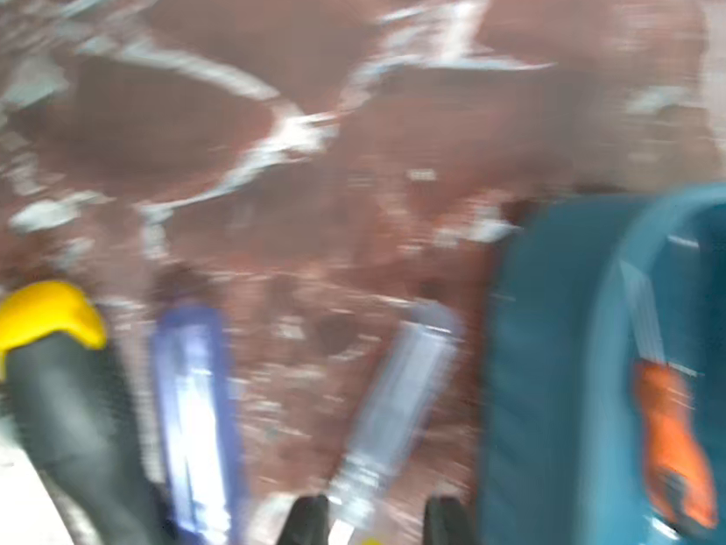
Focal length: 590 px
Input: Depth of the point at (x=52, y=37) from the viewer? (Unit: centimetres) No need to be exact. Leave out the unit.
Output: 15
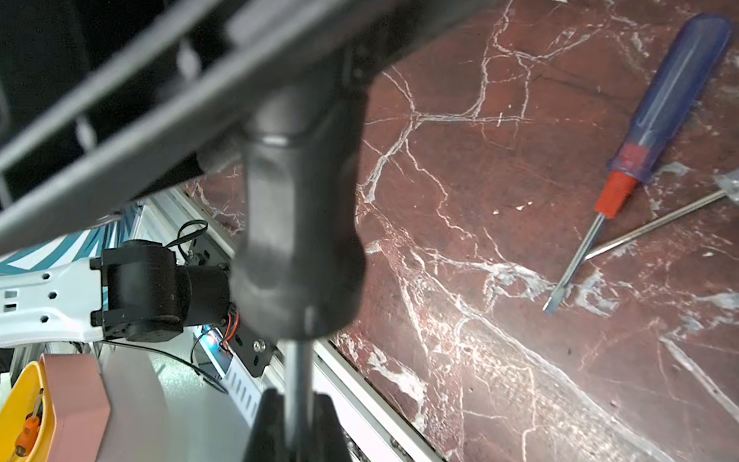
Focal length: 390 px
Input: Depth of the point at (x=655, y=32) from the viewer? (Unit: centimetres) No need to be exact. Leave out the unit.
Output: 24
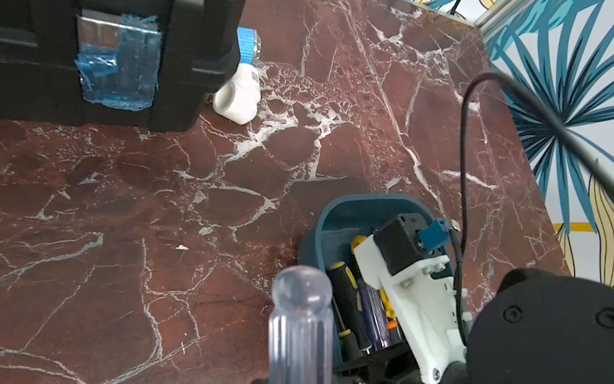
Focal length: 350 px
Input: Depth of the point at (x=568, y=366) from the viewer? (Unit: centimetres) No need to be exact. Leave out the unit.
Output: 11
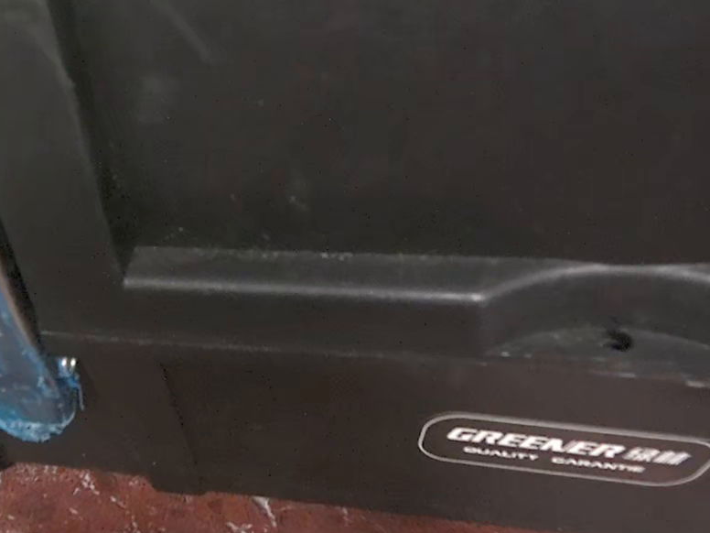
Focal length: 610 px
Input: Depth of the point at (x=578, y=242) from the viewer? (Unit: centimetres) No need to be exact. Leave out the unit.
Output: 10
